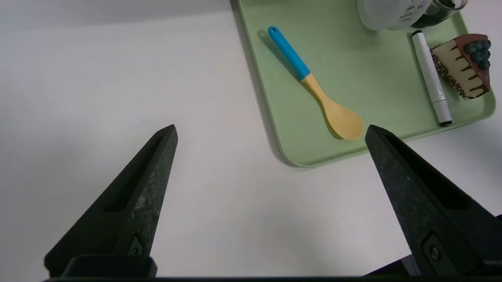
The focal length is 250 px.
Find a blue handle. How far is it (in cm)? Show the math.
Position in the image: (302, 69)
Edges: (271, 26), (305, 76)
Size in the image = √((305 − 271)² + (76 − 26)²) = 60 px
Actual size ≈ 7.8 cm
Distance = focal length × actual size ÷ size in the image = 250 × 7.8 ÷ 60 = 32.5 cm
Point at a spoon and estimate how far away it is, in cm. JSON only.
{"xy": [346, 122], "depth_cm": 33.5}
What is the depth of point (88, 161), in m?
0.264
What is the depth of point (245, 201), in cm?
29.3
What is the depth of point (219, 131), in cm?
30.2
